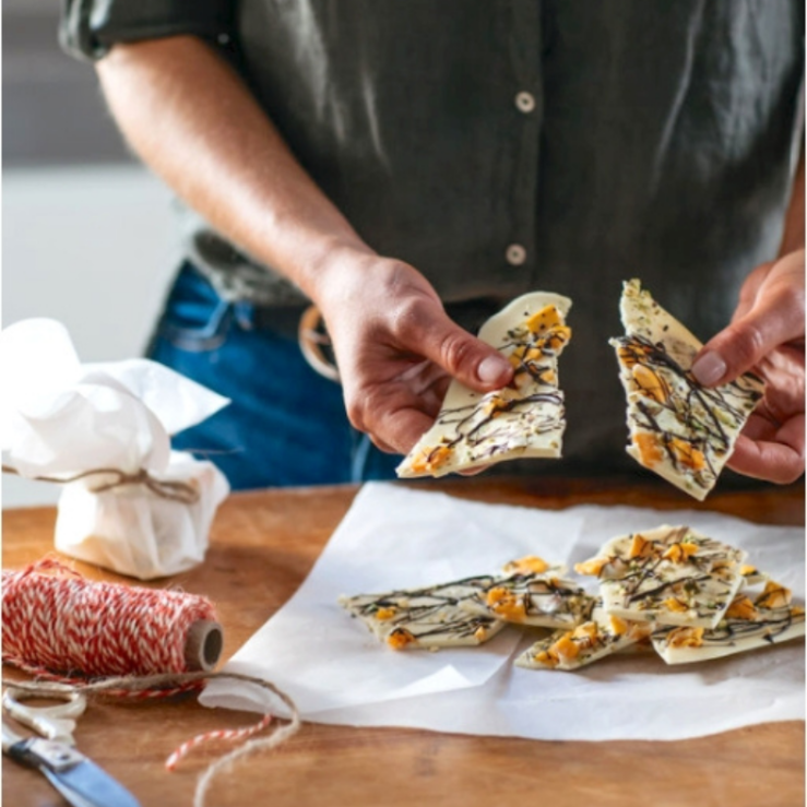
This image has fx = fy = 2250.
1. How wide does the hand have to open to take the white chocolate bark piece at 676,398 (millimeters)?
68 mm
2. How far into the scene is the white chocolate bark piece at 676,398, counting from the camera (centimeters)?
116.7 cm
